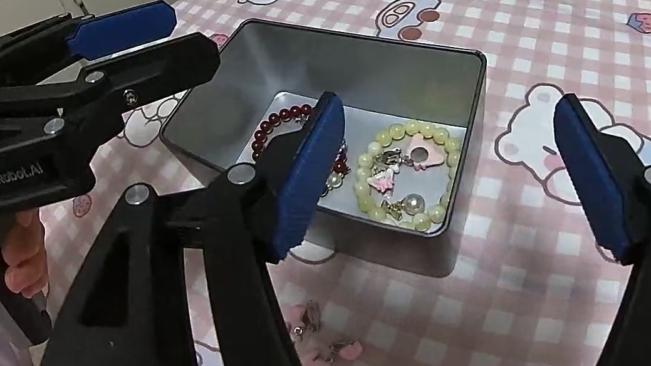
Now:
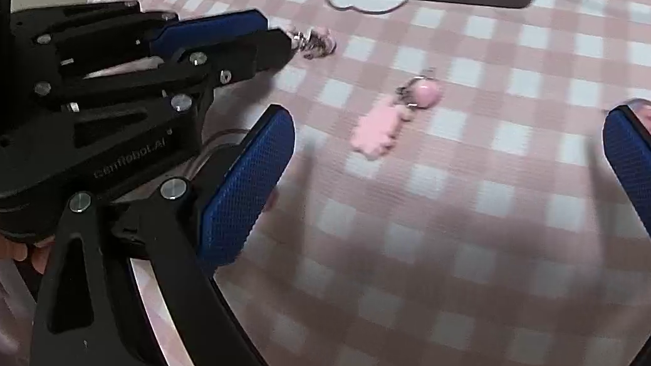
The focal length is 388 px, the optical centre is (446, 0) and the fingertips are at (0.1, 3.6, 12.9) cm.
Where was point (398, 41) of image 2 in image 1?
[326, 296]
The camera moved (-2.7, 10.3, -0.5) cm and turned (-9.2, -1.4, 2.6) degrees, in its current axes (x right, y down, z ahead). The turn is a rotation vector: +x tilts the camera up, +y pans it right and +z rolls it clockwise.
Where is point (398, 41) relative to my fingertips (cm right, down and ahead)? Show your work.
In image 1: (326, 296)
Lens distortion: too large to triangulate
Estimated depth ≈ 16.9 cm
Right of the camera = (x - centre x) × depth / focal length = (398 - 446) × 16.9 / 388 = -2.1 cm
Down from the camera = (y - centre y) × depth / focal length = (41 - 0) × 16.9 / 388 = 1.8 cm
Offset = (right, down, depth) - fingertips = (-2.1, 1.8, 16.9) - (0.1, 3.6, 12.9) = (-2.2, -1.8, 4.0) cm
Between the fingers? no
